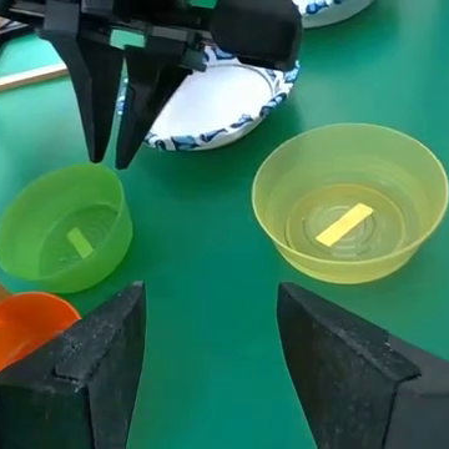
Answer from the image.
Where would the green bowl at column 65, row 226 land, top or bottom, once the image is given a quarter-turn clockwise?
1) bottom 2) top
2
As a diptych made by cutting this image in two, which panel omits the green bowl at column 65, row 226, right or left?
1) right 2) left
1
